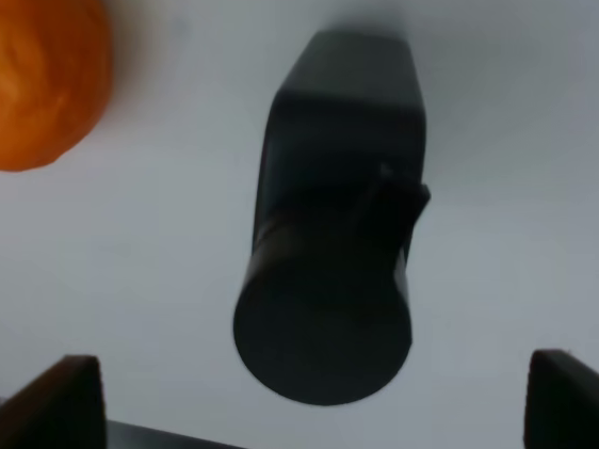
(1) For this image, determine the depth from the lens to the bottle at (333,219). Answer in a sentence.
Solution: The depth is 12.1 cm.
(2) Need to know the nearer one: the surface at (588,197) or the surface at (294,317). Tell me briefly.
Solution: Closer: the surface at (294,317)
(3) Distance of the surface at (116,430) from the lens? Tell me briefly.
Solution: 31.8 cm or so.
